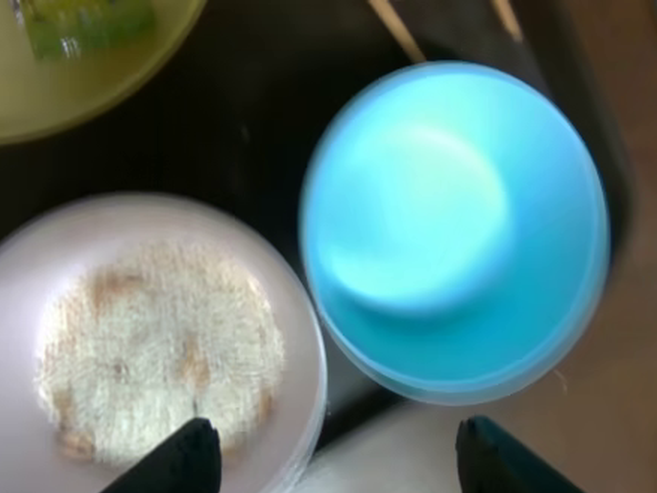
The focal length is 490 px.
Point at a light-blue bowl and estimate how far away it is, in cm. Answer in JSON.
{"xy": [455, 234], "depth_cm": 21.9}
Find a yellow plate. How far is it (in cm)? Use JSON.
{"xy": [12, 98], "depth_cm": 17.9}
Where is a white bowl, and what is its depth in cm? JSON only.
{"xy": [26, 486], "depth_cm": 16.8}
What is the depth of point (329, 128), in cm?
21.0
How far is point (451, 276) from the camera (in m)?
0.221
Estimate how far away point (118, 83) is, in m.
0.182
